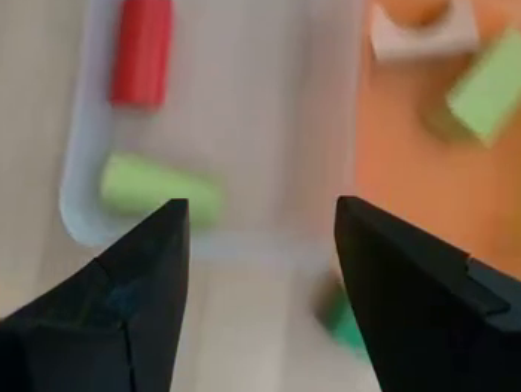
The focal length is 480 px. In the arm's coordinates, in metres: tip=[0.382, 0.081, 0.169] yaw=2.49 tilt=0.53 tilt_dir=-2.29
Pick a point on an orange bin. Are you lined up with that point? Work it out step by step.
Orange bin: pixel (518, 201)
Going straight down, the gripper lands at: (218, 228)
Error right in the image ≈ 0.176 m
Error up in the image ≈ 0.016 m
Image right, in the arm's axes = (cos(yaw), sin(yaw)) = (cos(2.49), sin(2.49)) = (-0.795, 0.606)
Image up, in the arm's axes = (-sin(yaw), cos(yaw)) = (-0.606, -0.795)
Move = error right · image right + error up · image up = 0.176 · (-0.795, 0.606) + 0.016 · (-0.606, -0.795) = (-0.150, 0.094) m
Goal = tip + move = (0.382, 0.081) + (-0.150, 0.094) = (0.232, 0.175) m
Length of the move = √((-0.150)² + 0.094²) = 0.177 m
Lined up (within 0.02 m)? 0.177 ≥ 0.02, so no
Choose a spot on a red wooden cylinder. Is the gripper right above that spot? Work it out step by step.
Red wooden cylinder: pixel (139, 87)
Going straight down, the gripper lands at: (218, 228)
Error right in the image ≈ -0.044 m
Error up in the image ≈ 0.072 m
Image right, in the arm's axes = (cos(yaw), sin(yaw)) = (cos(2.49), sin(2.49)) = (-0.795, 0.606)
Image up, in the arm's axes = (-sin(yaw), cos(yaw)) = (-0.606, -0.795)
Move = error right · image right + error up · image up = -0.044 · (-0.795, 0.606) + 0.072 · (-0.606, -0.795) = (-0.009, -0.084) m
Goal = tip + move = (0.382, 0.081) + (-0.009, -0.084) = (0.373, -0.003) m
Length of the move = √((-0.009)² + (-0.084)²) = 0.084 m
Lined up (within 0.02 m)? 0.084 ≥ 0.02, so no
